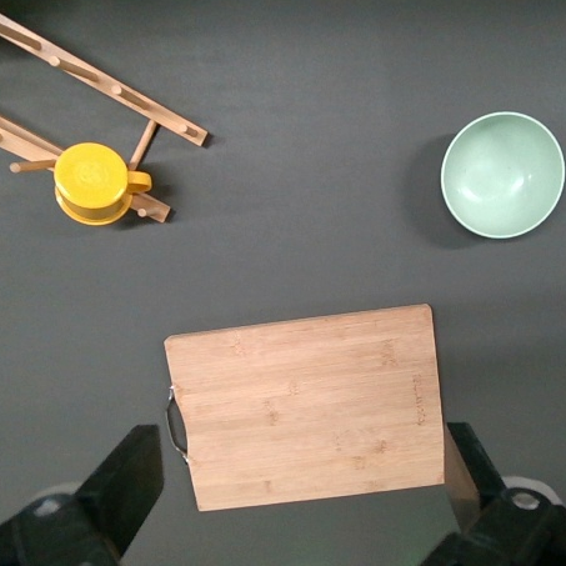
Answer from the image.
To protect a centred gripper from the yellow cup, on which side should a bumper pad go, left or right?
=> left
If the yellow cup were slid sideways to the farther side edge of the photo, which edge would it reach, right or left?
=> right
